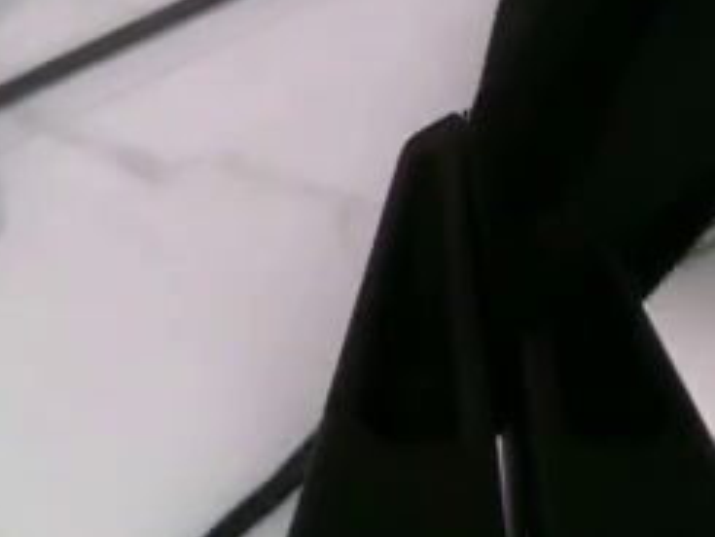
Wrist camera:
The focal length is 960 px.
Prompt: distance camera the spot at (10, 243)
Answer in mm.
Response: 881

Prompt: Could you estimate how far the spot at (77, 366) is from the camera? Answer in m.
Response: 0.843

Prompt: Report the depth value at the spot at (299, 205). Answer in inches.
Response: 33.2

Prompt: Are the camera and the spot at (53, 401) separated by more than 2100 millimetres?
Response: No

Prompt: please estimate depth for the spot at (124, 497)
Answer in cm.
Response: 81.0

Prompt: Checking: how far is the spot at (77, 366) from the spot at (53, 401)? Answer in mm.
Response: 35

